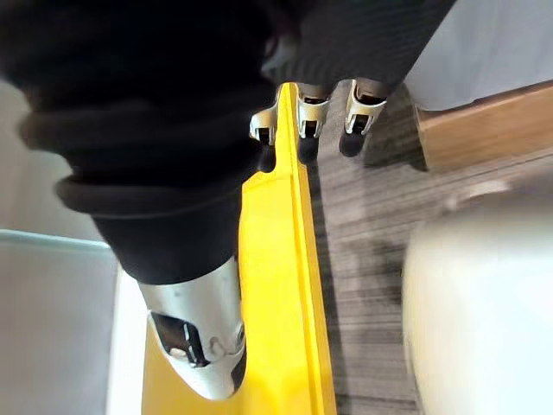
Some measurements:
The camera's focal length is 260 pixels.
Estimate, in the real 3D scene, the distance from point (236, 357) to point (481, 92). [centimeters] 40.8 cm
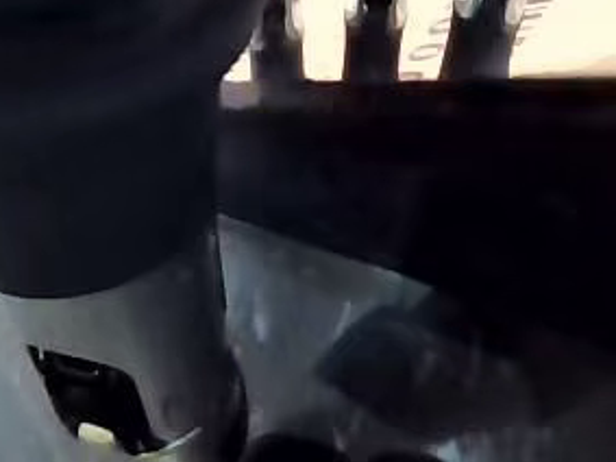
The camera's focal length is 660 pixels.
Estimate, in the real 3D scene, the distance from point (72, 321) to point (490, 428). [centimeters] 6.3 cm
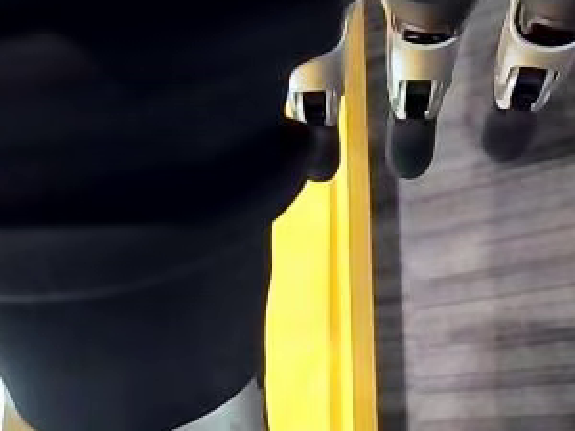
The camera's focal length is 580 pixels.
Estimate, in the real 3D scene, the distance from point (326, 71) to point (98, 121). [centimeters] 10.6 cm
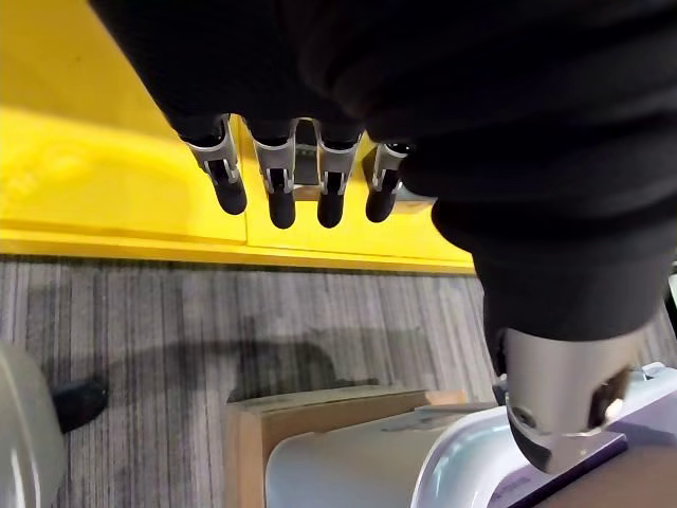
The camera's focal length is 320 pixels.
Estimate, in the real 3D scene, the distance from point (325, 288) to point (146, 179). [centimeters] 40.0 cm
